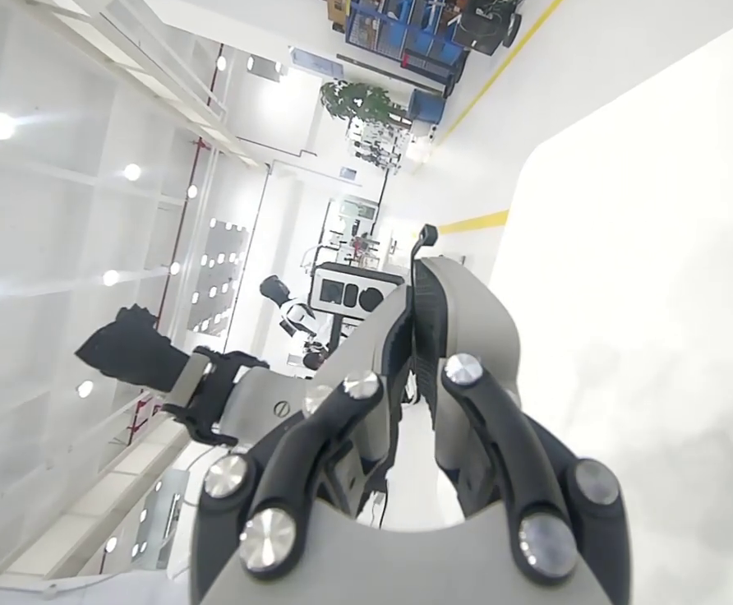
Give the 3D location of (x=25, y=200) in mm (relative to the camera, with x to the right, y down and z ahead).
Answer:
(-3561, -1111, 4333)

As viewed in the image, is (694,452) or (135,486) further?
(135,486)

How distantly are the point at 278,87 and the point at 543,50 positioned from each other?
558.4 cm

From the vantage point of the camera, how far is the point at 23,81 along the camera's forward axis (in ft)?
13.404

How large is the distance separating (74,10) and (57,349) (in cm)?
379.6

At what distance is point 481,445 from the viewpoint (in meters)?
0.077

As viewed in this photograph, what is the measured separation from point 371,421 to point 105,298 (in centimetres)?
654.7

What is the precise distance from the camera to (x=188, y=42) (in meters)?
5.753

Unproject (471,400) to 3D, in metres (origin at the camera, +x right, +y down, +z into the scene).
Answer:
(0.024, 0.021, 0.080)

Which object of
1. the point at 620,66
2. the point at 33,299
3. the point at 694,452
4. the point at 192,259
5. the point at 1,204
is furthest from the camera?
the point at 192,259

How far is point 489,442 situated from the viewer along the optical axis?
0.073 metres

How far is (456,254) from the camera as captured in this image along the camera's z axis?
9.981 feet

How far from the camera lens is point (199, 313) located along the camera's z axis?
706.0 cm

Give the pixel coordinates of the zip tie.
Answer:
(425, 236)

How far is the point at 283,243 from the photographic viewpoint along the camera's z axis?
7.000 metres

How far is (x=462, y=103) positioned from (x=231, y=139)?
423.6cm

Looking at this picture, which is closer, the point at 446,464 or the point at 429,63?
the point at 446,464

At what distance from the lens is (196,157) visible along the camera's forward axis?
6713mm
